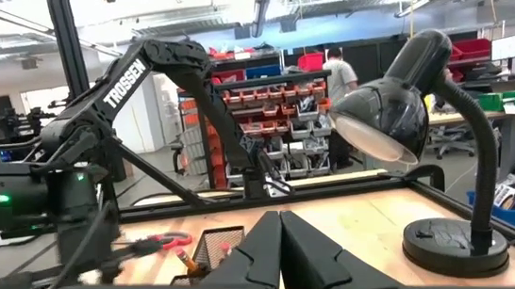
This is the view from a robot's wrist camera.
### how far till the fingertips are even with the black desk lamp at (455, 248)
10.0 inches.

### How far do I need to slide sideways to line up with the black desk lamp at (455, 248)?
10.7 inches right.

